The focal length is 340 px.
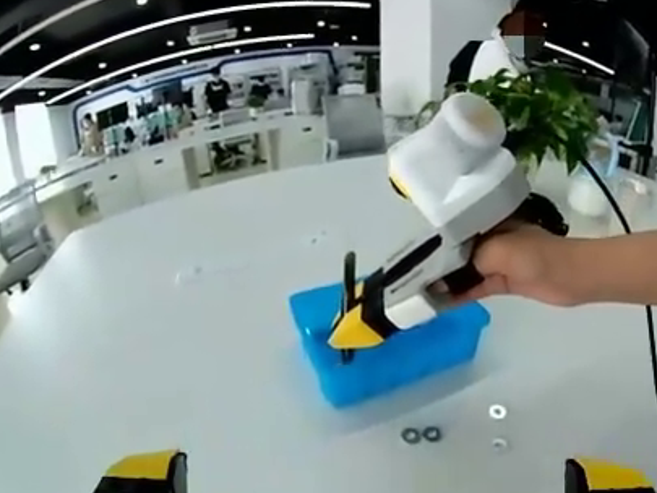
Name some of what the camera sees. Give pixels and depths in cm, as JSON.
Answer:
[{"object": "container", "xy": [393, 360], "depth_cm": 27.2}, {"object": "potted plant", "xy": [547, 115], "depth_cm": 53.9}, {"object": "washers", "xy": [424, 433], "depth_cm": 24.1}]

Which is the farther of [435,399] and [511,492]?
[435,399]

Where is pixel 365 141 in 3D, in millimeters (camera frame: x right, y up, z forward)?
(257, 780, 2453)

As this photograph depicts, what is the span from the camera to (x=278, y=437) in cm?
25.6

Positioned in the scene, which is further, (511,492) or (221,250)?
(221,250)

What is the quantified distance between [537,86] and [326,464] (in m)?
0.746

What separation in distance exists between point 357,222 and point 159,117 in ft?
15.394

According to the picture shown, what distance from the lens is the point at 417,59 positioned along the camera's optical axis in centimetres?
259.7

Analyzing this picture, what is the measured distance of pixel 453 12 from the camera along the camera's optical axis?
7.574 ft

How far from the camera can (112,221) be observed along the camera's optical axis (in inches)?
34.89

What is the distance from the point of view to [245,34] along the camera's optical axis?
14.004 ft

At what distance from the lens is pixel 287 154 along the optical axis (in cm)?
256.5

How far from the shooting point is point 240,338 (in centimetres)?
37.8

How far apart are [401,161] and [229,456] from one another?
0.261 metres

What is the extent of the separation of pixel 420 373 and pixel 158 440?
259 mm

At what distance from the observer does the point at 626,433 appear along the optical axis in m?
0.184

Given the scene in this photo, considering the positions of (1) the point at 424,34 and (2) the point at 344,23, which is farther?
(2) the point at 344,23

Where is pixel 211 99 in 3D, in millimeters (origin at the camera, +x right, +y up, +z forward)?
(-1718, 2127, 4424)
